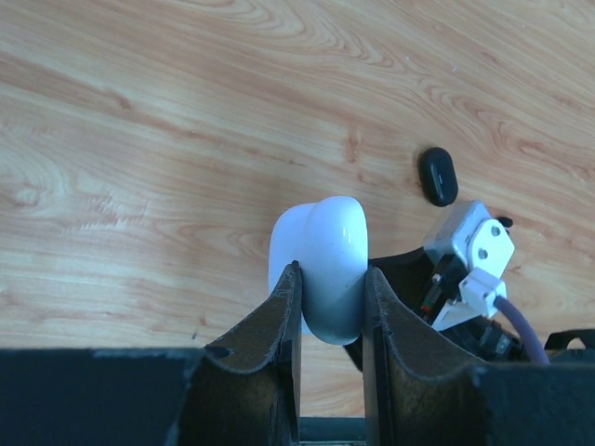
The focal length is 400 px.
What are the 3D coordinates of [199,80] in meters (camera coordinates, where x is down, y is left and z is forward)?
(-0.123, 0.084, 0.358)

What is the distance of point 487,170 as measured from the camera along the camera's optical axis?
47.1 cm

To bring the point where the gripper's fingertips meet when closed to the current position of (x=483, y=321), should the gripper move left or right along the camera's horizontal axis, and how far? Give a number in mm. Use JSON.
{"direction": "right", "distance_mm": 119}

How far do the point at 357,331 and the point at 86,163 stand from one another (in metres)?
0.288

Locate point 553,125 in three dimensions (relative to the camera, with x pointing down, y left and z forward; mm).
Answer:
(-131, -343, 503)

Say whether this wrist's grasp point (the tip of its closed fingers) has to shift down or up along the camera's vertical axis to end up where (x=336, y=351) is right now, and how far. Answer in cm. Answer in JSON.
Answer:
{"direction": "down", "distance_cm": 11.8}

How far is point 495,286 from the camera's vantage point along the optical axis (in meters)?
0.192

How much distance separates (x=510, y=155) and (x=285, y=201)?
301 millimetres

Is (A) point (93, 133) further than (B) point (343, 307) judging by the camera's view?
Yes

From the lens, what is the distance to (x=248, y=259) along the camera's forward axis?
0.385 metres

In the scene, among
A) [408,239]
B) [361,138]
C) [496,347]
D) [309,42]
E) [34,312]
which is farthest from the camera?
[408,239]

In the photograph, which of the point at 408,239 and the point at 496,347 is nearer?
the point at 496,347

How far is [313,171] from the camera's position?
1.309 feet

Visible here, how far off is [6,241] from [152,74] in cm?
17.0

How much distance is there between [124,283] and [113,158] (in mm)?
104

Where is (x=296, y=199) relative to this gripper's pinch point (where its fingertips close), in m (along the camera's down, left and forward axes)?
(-0.042, 0.015, 0.247)

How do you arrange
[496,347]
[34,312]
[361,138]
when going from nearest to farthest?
1. [496,347]
2. [34,312]
3. [361,138]

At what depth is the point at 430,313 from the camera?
0.252 meters

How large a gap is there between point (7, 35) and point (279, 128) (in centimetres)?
21.0

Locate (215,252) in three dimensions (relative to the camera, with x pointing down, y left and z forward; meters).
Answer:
(0.027, 0.073, 0.375)

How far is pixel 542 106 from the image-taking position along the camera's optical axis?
0.494 metres

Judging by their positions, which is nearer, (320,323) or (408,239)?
(320,323)

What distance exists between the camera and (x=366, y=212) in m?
0.422

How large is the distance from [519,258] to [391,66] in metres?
0.299

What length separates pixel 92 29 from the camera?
33.0 centimetres

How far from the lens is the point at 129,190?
1.142ft

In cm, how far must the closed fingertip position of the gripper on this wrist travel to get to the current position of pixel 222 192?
24.3
